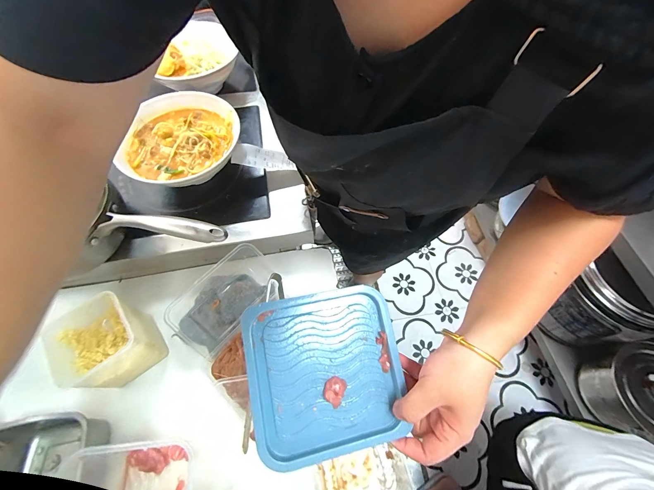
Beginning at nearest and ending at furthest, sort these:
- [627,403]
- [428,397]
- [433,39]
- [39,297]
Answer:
[433,39] < [39,297] < [428,397] < [627,403]

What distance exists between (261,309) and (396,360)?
0.484 ft

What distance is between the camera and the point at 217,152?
19.55 inches

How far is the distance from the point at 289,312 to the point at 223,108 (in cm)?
40.6

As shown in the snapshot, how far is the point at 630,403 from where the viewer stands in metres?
0.772

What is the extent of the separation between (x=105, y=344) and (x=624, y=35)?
583mm

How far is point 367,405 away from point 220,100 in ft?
1.671

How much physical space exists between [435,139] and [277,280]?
0.325 metres

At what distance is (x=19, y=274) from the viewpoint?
19.4 cm

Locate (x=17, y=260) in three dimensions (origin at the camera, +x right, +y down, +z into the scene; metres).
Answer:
(-0.211, 0.011, 0.195)

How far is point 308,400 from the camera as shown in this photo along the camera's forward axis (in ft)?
0.909

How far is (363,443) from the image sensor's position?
10.73 inches

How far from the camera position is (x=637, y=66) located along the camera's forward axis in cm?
13.0

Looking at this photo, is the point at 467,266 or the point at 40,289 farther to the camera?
the point at 467,266

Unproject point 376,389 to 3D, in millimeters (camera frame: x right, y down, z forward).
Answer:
(51, 147, 291)

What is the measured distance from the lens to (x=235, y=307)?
1.531ft

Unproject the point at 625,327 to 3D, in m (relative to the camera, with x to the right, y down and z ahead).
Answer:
(0.827, 0.228, 0.794)

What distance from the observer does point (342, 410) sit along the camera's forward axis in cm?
28.1

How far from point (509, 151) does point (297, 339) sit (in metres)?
0.243

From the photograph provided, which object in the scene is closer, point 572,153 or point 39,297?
point 572,153

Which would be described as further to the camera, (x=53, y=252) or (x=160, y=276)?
(x=160, y=276)

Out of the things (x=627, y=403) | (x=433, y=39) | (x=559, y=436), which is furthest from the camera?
(x=627, y=403)

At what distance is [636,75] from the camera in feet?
0.433
